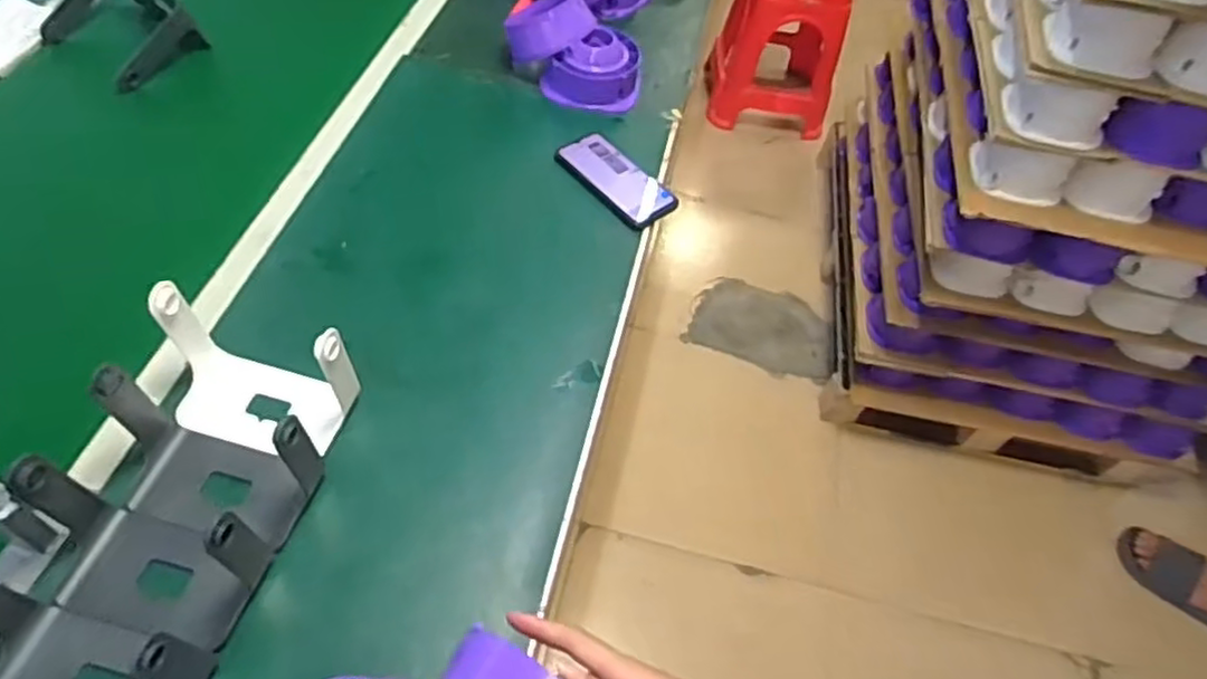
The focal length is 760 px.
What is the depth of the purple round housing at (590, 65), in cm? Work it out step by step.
Edge pixels: (538, 80), (641, 80)
Real size parallel to the image plane ≈ 14.1 cm
Size in the image = 641 - 538 = 103 px
Depth = focal length * real size / size in the image = 760 * 14.1 / 103 = 104.0 cm
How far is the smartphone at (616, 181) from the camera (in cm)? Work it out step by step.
Edge pixels: (574, 141), (661, 217)
Real size parallel to the image plane ≈ 14.6 cm
Size in the image = sqrt((661 - 574)^2 + (217 - 141)^2) = 116 px
Depth = focal length * real size / size in the image = 760 * 14.6 / 116 = 95.7 cm
